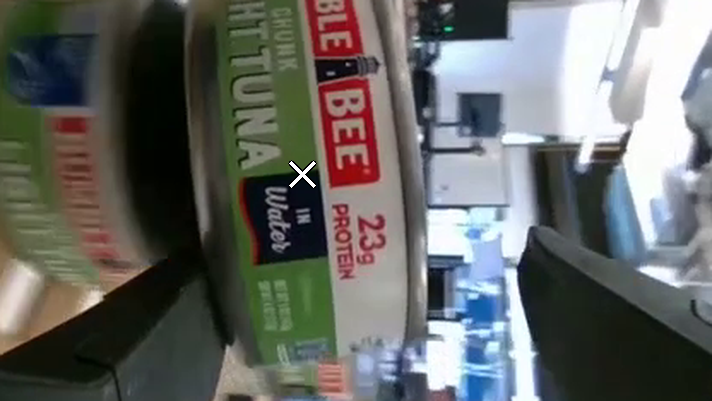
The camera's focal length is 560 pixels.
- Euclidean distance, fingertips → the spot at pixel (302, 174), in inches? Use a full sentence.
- From the end effector fingertips to the spot at pixel (302, 174) it is 1.3 inches.
